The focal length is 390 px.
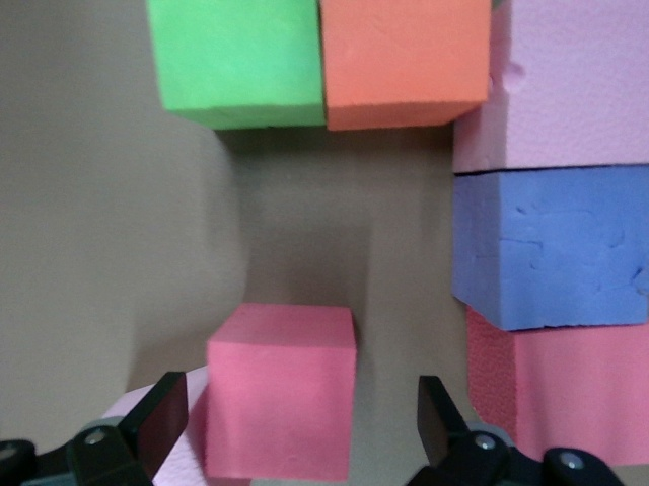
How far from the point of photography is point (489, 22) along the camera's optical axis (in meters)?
0.136

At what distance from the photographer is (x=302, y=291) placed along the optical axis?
211 mm

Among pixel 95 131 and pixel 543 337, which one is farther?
pixel 95 131

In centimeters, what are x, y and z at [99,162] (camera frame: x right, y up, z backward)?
(-11.9, 4.4, -20.4)

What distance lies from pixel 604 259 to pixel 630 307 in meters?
0.022

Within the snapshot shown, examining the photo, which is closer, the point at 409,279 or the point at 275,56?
the point at 275,56

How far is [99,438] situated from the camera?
10.6 cm

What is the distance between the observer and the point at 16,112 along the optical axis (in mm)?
201

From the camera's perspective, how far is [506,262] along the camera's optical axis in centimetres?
14.9

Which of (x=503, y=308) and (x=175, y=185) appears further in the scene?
(x=175, y=185)

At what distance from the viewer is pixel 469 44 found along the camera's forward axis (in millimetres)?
137

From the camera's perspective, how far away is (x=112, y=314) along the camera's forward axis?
0.215 metres

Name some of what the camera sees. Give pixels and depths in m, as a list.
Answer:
- red block (281, 390): 0.155 m
- purple block (583, 96): 0.139 m

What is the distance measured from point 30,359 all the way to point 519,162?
0.266 meters

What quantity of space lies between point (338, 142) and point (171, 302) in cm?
12.4

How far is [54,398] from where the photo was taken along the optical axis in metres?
0.222

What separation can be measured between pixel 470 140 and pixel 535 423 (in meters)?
0.123

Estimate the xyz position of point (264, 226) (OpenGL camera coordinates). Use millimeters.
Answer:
(-33, 11, -207)
